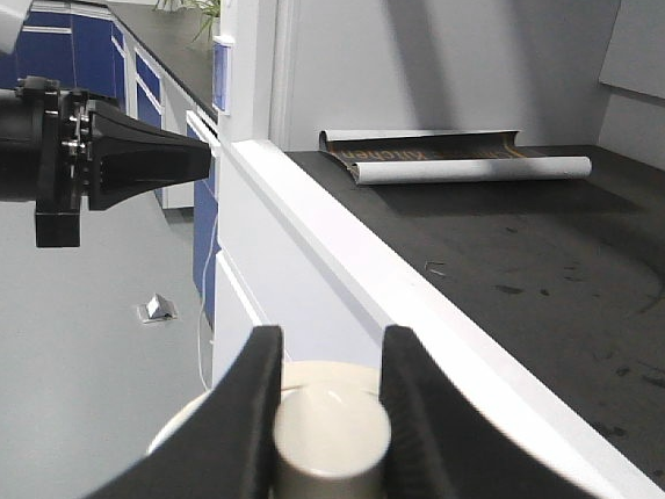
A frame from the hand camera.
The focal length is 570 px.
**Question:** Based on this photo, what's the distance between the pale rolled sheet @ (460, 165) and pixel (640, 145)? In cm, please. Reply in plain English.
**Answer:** Measured point to point, the pale rolled sheet @ (460, 165) and pixel (640, 145) are 51.3 cm apart.

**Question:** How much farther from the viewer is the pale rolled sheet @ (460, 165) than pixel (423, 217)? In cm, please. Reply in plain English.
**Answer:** The depth of the pale rolled sheet @ (460, 165) exceeds that of pixel (423, 217) by 12.9 cm.

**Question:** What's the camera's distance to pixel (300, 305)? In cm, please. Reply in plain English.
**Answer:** The distance between the lens and pixel (300, 305) is 71.7 cm.

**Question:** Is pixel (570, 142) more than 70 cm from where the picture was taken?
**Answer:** Yep.

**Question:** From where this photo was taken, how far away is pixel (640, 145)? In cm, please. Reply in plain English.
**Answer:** The z-distance from the camera to pixel (640, 145) is 115.4 cm.

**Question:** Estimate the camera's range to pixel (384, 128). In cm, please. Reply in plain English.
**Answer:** The distance between the lens and pixel (384, 128) is 101.7 cm.

